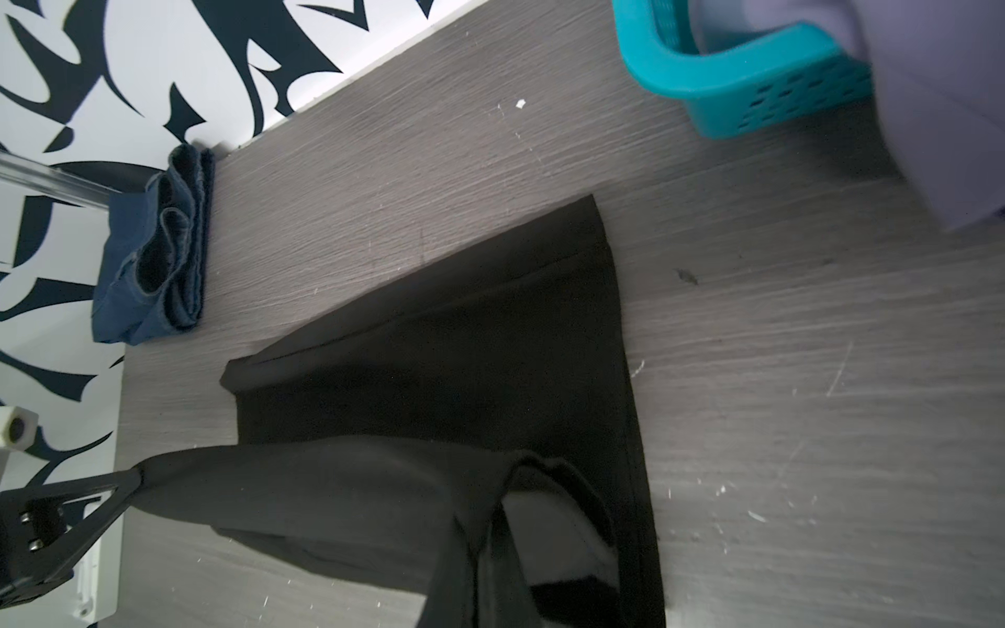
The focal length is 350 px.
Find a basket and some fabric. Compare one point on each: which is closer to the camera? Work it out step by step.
Basket: pixel (724, 81), depth ~ 12.5 cm
Fabric: pixel (148, 291), depth ~ 47.7 cm
Depths: 12.5 < 47.7
Closer to the camera: basket
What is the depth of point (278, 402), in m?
0.386
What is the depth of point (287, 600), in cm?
34.7
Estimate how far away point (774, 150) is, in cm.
20.1
